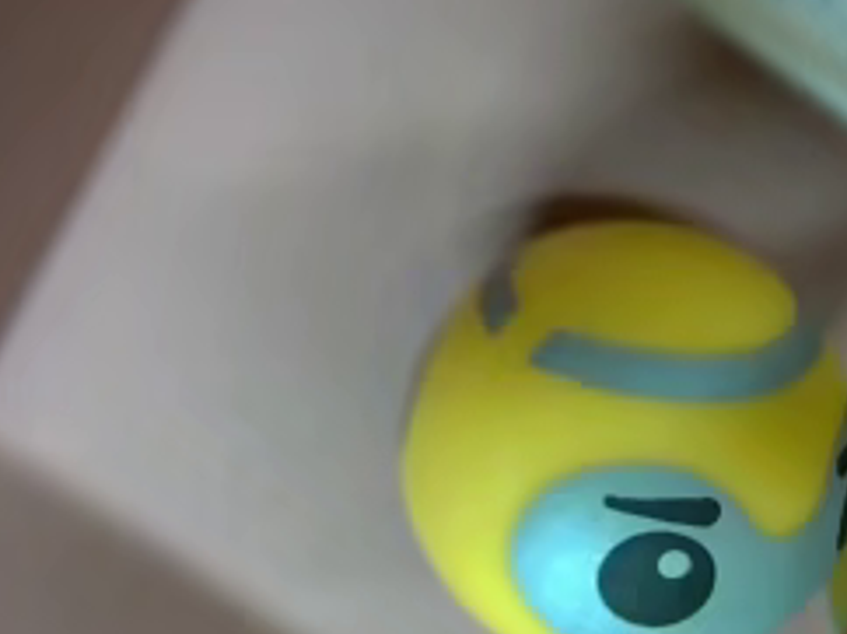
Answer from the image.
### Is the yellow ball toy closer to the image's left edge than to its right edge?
No

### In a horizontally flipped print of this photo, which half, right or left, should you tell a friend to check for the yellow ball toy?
Left

